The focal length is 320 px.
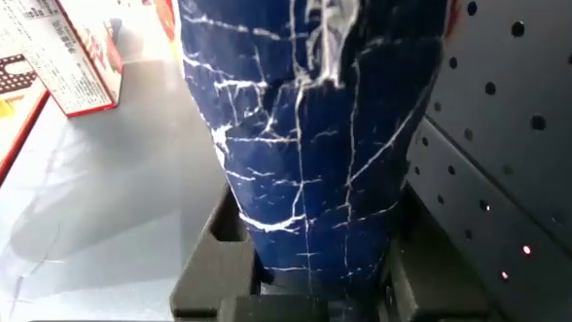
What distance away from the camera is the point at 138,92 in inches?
12.52

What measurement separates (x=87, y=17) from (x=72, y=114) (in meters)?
0.096

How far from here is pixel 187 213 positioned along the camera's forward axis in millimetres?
207

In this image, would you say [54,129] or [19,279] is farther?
[54,129]

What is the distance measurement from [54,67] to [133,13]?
0.862ft

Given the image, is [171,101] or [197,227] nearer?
[197,227]

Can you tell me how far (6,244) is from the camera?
200 millimetres

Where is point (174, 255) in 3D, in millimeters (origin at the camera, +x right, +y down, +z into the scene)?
(-65, 55, 186)

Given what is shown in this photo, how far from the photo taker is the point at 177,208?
21.0 cm

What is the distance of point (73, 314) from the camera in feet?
0.552

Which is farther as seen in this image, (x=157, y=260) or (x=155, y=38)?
(x=155, y=38)

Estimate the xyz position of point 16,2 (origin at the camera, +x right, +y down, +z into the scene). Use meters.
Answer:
(-0.205, -0.120, 0.241)

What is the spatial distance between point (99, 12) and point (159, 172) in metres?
0.234

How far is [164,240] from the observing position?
7.62 inches

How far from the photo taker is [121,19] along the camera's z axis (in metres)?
0.467

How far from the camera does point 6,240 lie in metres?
0.201

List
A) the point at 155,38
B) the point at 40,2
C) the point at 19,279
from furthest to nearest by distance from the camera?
1. the point at 155,38
2. the point at 40,2
3. the point at 19,279

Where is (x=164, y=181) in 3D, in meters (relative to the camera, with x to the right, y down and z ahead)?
(-0.086, 0.015, 0.228)

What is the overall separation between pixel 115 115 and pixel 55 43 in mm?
73

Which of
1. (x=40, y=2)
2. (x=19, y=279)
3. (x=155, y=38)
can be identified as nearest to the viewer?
(x=19, y=279)

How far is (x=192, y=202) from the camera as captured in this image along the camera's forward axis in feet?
0.699

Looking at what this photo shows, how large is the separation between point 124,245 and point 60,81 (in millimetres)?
181

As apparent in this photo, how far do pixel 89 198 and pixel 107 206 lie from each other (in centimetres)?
1.7
